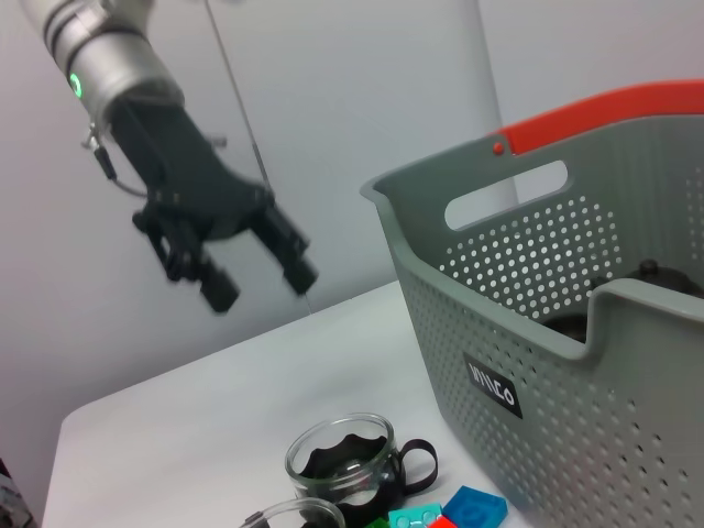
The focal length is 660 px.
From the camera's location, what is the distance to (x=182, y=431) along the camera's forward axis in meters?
0.642

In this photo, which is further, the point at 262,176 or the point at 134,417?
the point at 262,176

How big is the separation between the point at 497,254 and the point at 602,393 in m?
0.294

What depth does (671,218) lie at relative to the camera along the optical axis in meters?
0.540

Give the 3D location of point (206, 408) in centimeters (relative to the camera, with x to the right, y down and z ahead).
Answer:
(-15.3, 14.2, 67.3)

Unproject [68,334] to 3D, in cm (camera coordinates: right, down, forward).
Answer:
(-34.4, 8.0, 79.8)

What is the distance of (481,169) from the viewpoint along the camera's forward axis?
0.525 metres

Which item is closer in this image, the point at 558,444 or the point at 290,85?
the point at 558,444

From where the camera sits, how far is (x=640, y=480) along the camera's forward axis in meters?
0.260

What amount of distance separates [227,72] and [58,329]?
361 millimetres

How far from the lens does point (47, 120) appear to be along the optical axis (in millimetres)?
726

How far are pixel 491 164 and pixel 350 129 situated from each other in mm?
318

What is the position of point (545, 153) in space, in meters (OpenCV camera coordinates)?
(0.149, -0.091, 0.536)

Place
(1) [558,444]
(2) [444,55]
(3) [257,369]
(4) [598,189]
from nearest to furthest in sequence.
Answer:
1. (1) [558,444]
2. (4) [598,189]
3. (3) [257,369]
4. (2) [444,55]

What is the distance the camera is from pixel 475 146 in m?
0.521

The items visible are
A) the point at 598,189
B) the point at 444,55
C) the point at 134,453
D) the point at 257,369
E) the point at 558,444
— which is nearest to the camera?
the point at 558,444

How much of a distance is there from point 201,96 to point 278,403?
0.359 meters

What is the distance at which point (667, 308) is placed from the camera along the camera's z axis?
198 millimetres

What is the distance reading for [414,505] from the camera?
447 millimetres

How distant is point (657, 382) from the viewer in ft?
0.737

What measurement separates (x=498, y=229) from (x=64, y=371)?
22.10 inches

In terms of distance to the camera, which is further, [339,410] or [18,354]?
[18,354]

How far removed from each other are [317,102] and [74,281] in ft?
1.157
